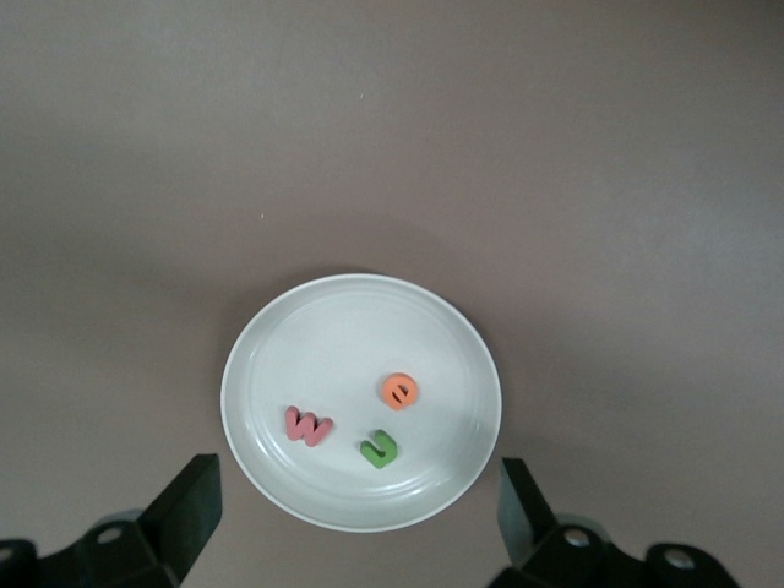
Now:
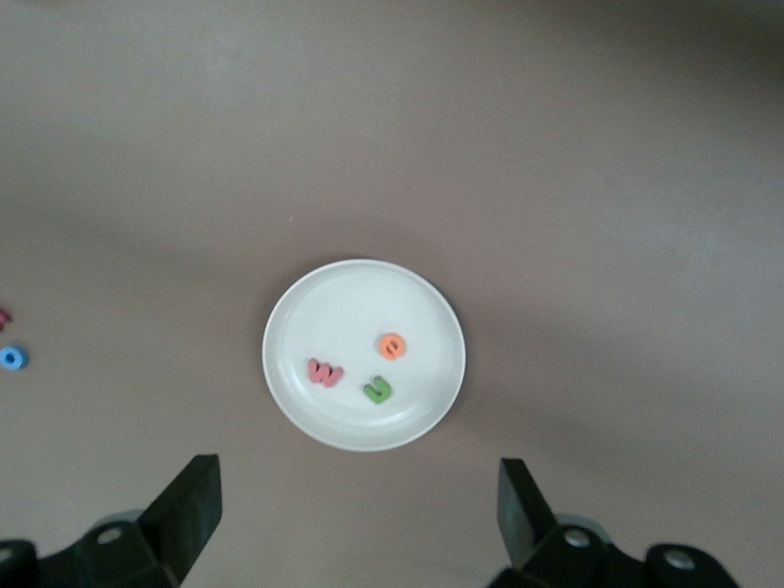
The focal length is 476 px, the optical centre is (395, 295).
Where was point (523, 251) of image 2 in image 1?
[579, 261]
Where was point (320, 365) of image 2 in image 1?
[301, 416]
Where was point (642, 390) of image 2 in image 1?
[733, 445]
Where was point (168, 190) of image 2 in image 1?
[88, 177]
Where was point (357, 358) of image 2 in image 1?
[351, 406]
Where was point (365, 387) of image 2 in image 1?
[363, 445]
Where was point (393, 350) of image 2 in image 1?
[402, 396]
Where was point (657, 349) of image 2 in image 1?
[754, 392]
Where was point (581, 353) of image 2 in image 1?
[653, 397]
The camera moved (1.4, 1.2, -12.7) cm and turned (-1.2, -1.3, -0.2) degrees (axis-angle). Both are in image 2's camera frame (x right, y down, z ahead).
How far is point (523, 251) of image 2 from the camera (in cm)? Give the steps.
Match in image 1: (579, 261)
Lens distortion: small
Corrected for the turn = (579, 261) rotated by (1.2, 1.3, 0.2) degrees = (592, 251)
Parallax in x = 592 - 523 = 69 px
Pixels from centre = 592 - 395 = 197 px
Depth = (focal length × move right - pixels from centre × move ahead) / parallax = (476 × 1.4 - 197 × (-12.7)) / 69 = (666.4 - (-2501.9)) / 69 = 3168.3 / 69 = 45.9 cm
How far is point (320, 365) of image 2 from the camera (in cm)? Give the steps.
Match in image 1: (301, 416)
Lens distortion: small
Corrected for the turn = (301, 416) rotated by (1.2, 1.3, 0.2) degrees = (312, 405)
Parallax in y = 405 - 365 = 40 px
Pixels from centre = 405 - 295 = 110 px
Depth = (focal length × move down - pixels from centre × move ahead) / parallax = (476 × 1.2 - 110 × (-12.7)) / 40 = (571.2 - (-1397)) / 40 = 1968.2 / 40 = 49.2 cm
